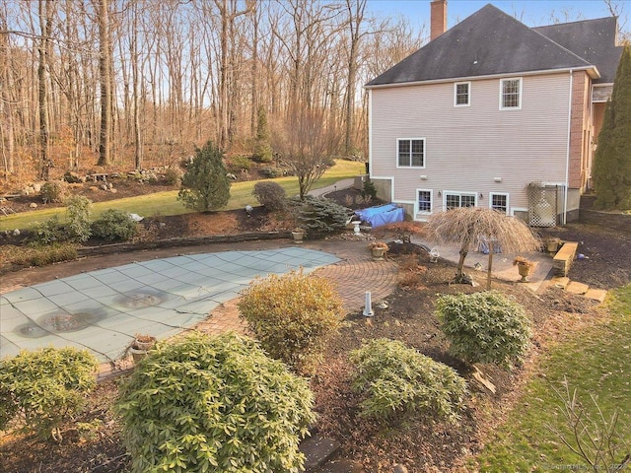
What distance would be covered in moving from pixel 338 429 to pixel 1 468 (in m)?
2.96

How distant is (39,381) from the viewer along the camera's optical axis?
3.78 metres

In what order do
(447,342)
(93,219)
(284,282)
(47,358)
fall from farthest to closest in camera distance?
(93,219), (447,342), (284,282), (47,358)

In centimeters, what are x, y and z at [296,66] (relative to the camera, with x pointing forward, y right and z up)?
(3275, -145, 1278)

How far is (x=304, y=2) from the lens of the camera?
108ft

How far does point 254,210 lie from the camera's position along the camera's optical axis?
1644cm

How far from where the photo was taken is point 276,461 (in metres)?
3.09

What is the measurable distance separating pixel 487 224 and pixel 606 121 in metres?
11.8

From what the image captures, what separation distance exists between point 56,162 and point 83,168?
1.11 meters

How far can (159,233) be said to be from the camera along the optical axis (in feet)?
46.0

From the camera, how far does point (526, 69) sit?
16234mm

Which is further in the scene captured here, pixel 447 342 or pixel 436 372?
pixel 447 342

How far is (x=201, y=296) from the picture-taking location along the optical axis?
9055 millimetres

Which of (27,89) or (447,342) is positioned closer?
(447,342)

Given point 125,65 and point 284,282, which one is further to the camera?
point 125,65

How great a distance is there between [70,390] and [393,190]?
17.3 meters

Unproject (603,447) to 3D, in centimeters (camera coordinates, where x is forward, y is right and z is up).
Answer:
(446, 296, -217)

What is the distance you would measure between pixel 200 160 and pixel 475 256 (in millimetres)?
9608

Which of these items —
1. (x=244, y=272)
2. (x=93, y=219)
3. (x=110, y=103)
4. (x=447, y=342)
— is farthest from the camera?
(x=110, y=103)

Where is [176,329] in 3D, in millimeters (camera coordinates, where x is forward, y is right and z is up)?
(7258, -2307, -1552)

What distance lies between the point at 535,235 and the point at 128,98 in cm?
2385

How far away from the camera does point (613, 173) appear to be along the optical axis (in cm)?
1600

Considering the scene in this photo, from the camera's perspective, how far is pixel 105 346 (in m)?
6.66
